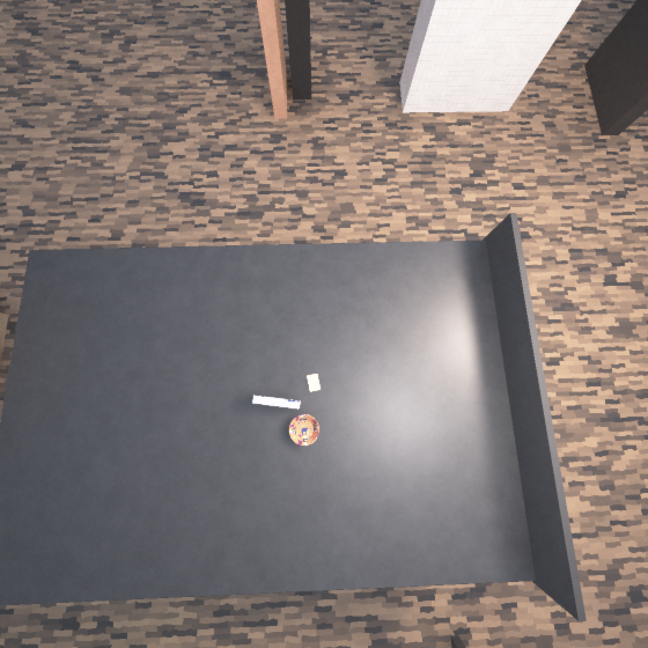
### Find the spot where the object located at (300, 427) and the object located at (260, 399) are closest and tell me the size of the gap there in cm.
2.1

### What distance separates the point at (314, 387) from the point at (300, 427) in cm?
13.6

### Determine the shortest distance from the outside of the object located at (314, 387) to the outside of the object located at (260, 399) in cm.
4.2

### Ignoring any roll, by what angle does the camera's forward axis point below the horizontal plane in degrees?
77

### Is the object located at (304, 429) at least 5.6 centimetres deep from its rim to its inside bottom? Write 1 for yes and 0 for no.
0

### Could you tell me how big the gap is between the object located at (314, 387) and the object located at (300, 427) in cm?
7.6

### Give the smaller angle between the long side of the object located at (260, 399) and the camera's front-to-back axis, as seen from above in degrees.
88

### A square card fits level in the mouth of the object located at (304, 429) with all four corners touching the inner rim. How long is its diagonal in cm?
9.1

